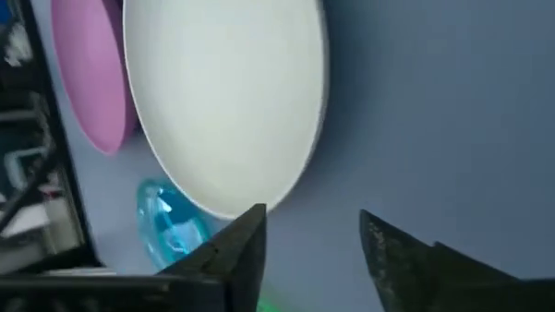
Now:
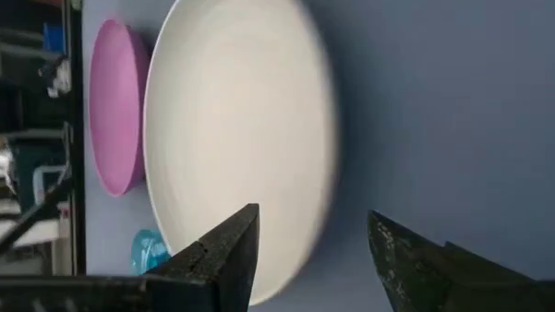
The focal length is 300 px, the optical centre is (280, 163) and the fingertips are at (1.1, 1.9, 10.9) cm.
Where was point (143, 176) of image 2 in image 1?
[138, 127]
